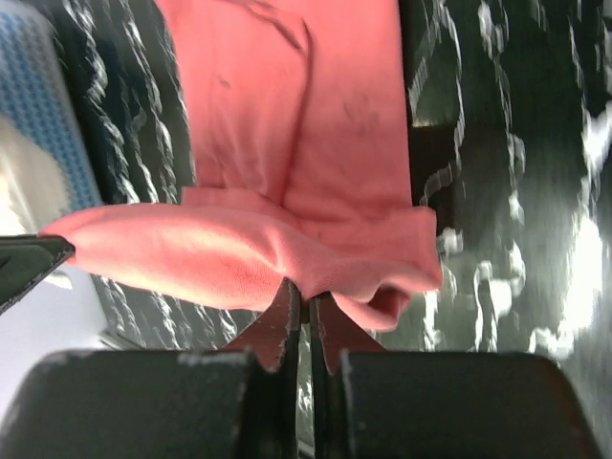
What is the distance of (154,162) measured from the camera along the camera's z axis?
0.426 m

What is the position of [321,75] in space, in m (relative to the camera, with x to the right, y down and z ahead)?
(0.008, -0.109, 0.257)

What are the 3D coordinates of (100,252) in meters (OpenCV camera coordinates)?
(-0.142, 0.013, 0.253)

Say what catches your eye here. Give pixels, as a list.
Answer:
- cloth (287, 239)

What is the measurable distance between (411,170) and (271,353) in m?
0.203

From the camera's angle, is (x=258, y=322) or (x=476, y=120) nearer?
(x=258, y=322)

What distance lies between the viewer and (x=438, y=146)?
0.772 feet

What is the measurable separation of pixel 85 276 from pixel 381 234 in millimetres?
655

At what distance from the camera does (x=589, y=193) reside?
198 millimetres

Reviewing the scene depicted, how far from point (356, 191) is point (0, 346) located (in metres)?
0.716

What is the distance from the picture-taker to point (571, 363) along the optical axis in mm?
234

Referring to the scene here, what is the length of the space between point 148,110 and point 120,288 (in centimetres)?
34.4

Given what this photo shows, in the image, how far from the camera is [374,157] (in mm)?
257

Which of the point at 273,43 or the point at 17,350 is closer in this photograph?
the point at 273,43

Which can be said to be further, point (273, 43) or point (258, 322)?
point (273, 43)

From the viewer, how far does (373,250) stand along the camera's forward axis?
0.254 meters

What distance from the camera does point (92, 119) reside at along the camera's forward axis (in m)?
0.474

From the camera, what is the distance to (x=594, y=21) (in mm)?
173
